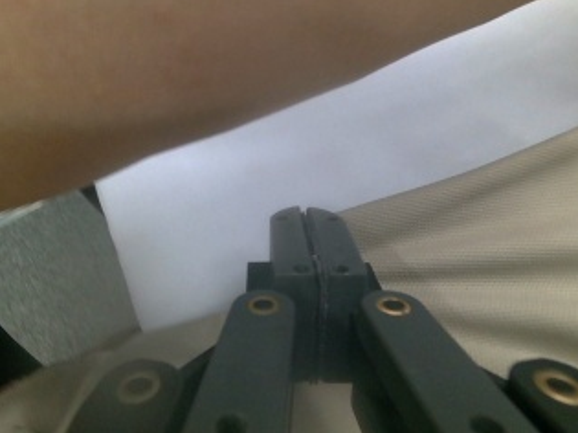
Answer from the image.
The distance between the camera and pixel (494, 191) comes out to 16 cm.
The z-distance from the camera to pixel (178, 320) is 14 cm.
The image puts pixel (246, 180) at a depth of 17 cm.
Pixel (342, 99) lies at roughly 19 cm from the camera.
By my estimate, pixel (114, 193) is 17 cm from the camera.
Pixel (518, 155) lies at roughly 17 cm from the camera.
